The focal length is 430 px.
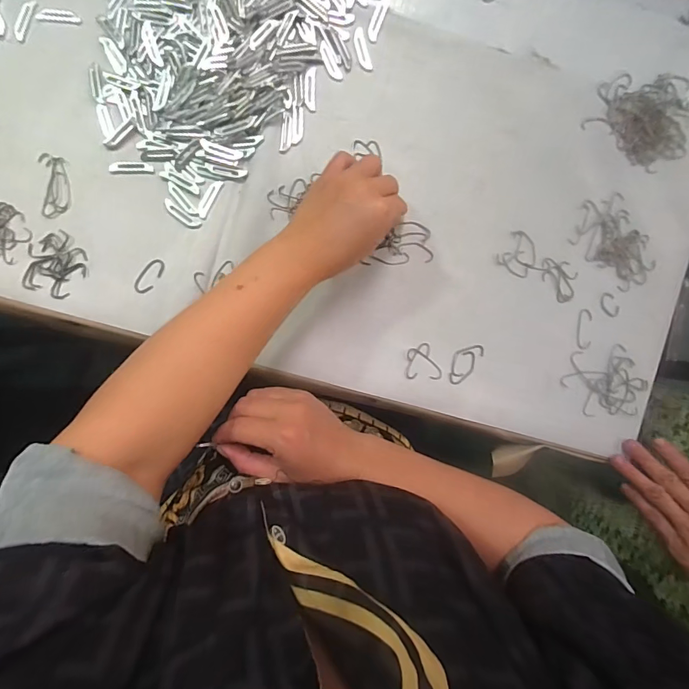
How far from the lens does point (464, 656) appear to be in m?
0.213

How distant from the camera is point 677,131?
1.430 feet

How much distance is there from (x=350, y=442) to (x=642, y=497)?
0.967ft

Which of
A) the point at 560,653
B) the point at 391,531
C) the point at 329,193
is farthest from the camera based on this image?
the point at 329,193

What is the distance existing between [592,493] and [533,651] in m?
0.551

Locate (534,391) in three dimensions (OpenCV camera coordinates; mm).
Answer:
(198, 49, 444)

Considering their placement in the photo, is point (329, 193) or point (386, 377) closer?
point (329, 193)

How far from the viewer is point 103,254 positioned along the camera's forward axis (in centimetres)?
42.2

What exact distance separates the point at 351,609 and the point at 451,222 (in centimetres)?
35.8

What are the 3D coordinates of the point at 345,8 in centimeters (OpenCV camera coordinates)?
(0.1, -33.4, 42.2)

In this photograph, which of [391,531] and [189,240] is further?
[189,240]

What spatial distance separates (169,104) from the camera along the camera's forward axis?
1.356 feet

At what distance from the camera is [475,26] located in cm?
43.2

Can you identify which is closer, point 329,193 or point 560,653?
point 560,653

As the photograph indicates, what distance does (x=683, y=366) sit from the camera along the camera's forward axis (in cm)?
70.0

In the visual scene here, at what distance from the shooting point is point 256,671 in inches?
7.90

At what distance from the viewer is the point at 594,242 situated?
440mm

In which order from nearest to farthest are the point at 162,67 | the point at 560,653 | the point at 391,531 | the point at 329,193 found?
the point at 560,653, the point at 391,531, the point at 329,193, the point at 162,67

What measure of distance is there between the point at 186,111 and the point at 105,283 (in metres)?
0.186

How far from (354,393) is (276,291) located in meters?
0.153

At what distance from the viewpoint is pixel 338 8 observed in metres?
0.422

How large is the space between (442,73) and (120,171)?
0.337 m

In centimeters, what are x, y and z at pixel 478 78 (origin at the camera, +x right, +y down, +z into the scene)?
(13.7, -27.1, 43.3)
